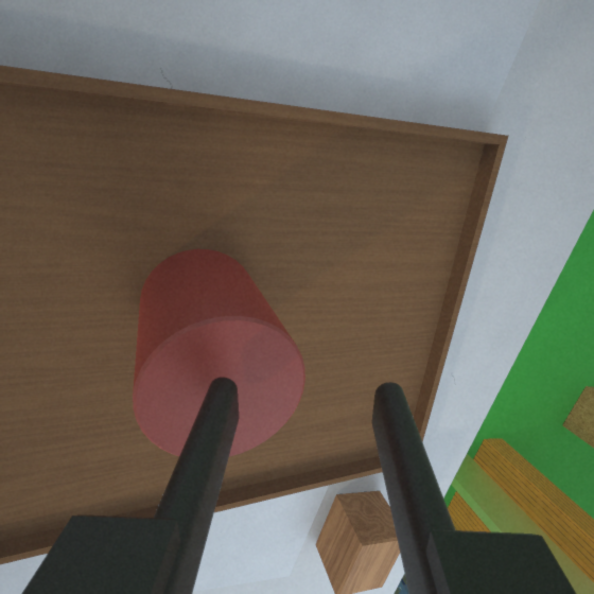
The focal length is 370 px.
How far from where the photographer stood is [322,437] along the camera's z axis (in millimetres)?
258

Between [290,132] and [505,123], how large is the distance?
0.433 feet

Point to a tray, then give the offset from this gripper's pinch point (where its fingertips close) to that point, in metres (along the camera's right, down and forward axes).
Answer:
(254, 197), offset (-0.023, -0.081, 0.064)

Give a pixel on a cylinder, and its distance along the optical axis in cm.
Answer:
(206, 344), 11.3 cm

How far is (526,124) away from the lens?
0.718ft

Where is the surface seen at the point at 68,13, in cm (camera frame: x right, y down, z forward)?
(-8.2, -10.2, 13.4)

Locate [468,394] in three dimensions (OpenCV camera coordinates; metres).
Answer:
(0.138, 0.078, 0.300)

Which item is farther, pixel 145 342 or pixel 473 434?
pixel 473 434

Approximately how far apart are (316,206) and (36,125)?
121 mm

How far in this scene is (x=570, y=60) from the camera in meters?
0.212

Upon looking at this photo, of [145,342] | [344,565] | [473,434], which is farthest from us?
[473,434]

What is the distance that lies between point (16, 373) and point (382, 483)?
0.269 metres

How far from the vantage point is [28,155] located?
0.143 meters

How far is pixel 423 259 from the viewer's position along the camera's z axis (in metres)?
0.227

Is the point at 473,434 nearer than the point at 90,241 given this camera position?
No

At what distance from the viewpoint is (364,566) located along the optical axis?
267mm

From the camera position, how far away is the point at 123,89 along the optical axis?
0.137 m

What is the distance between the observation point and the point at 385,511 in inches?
11.36

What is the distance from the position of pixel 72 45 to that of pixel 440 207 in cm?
18.9

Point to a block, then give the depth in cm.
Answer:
(357,542), 25.9 cm
